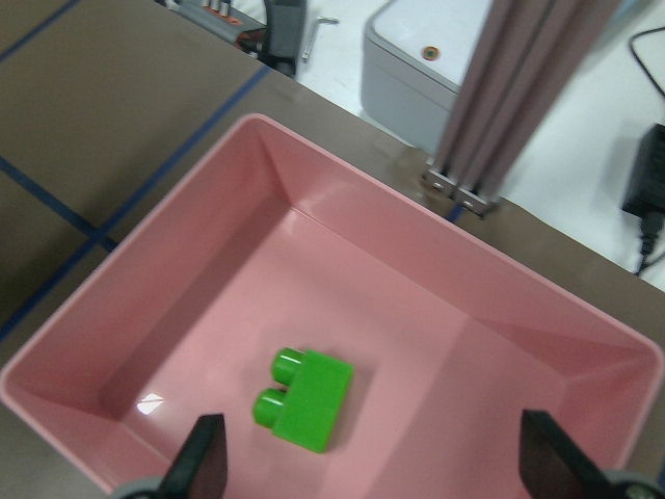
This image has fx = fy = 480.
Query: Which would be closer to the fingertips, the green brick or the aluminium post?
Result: the green brick
